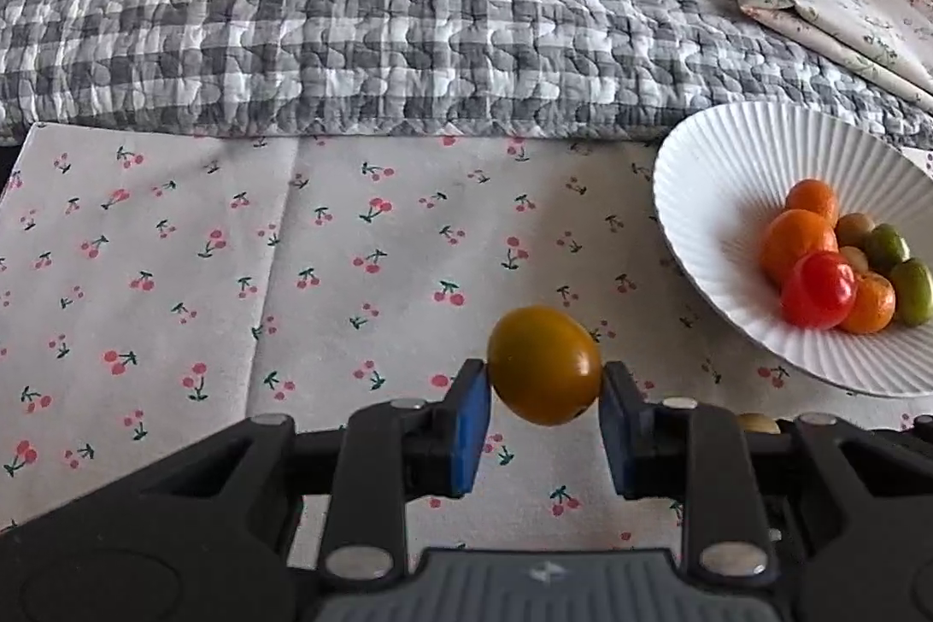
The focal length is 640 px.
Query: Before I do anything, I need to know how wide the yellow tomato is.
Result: 2.9 centimetres
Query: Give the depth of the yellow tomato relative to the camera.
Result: 14.0 centimetres
